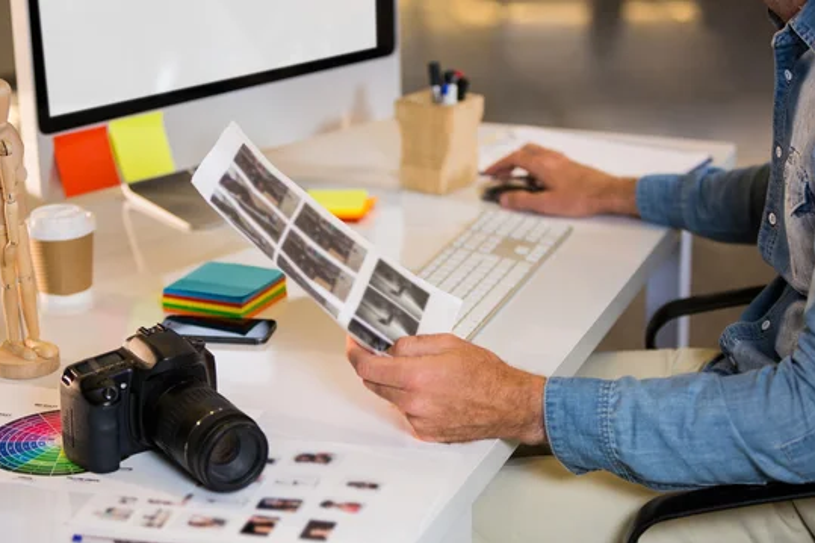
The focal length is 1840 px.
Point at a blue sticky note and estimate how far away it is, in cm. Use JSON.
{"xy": [224, 283], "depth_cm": 194.3}
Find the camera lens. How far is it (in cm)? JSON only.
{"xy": [207, 437], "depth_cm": 157.1}
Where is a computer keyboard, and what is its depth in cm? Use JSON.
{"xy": [492, 262], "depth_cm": 208.8}
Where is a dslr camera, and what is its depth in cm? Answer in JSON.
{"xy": [159, 412], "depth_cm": 161.8}
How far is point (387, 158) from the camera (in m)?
2.556
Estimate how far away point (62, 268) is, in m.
1.962
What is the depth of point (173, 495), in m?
1.599
